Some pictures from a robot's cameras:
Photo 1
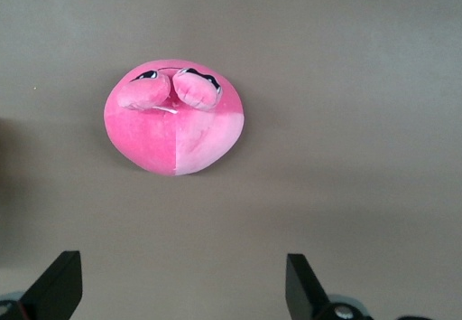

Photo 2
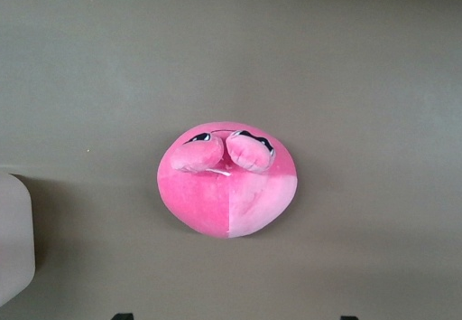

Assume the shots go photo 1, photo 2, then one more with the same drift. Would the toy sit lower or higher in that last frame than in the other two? lower
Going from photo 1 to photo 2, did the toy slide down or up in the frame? down
